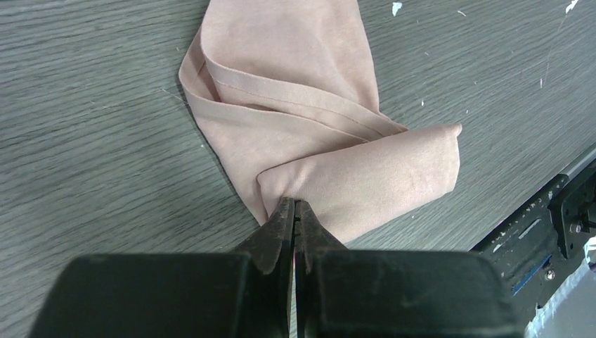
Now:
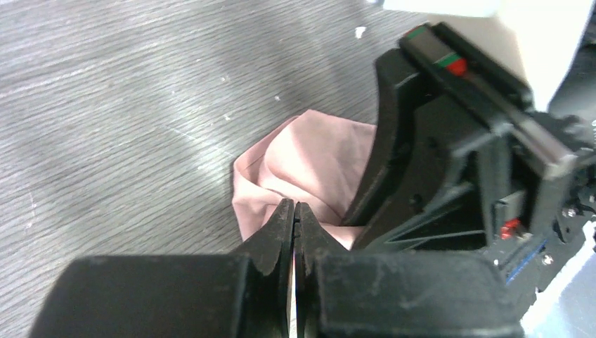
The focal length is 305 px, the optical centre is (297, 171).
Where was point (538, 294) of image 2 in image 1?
[537, 310]
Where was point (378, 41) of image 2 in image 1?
[413, 22]
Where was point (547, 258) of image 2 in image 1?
[550, 273]
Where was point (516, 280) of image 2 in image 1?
[520, 295]
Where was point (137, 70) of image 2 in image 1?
[134, 14]
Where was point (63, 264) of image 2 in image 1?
[18, 255]
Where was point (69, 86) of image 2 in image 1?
[40, 22]
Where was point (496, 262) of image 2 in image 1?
[502, 274]
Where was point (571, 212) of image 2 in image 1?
[577, 228]
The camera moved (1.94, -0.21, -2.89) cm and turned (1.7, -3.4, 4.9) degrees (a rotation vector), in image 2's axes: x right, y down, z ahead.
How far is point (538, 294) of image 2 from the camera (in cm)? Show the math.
Same point in image 1: (537, 310)
Lens distortion: small
With the camera's turn undone = (537, 310) rotated by (-1.7, 3.4, -4.9) degrees = (584, 305)
Shift in x = 584 - 538 = 46 px
Pixels from centre = 584 - 297 = 287 px
Depth = (focal length × move right - pixels from centre × move ahead) / shift = (305 × 1.94 - 287 × (-2.89)) / 46 = (591.7 - (-829.43)) / 46 = 1421.13 / 46 = 30.9 cm
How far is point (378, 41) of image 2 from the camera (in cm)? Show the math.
Same point in image 1: (413, 22)
Lens distortion: small
With the camera's turn undone = (413, 22) rotated by (-1.7, 3.4, -4.9) degrees = (419, 20)
Shift in x = 419 - 378 = 41 px
Pixels from centre = 419 - 297 = 122 px
Depth = (focal length × move right - pixels from centre × move ahead) / shift = (305 × 1.94 - 122 × (-2.89)) / 41 = (591.7 - (-352.58)) / 41 = 944.28 / 41 = 23.0 cm
